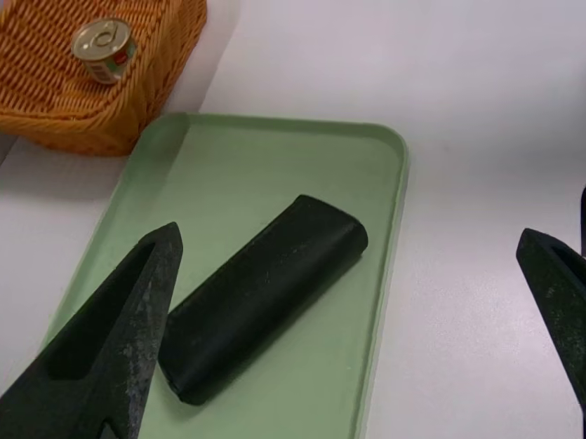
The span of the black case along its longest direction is 17.3 cm.
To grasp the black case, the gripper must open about 6.5 cm.
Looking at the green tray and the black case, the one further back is the green tray.
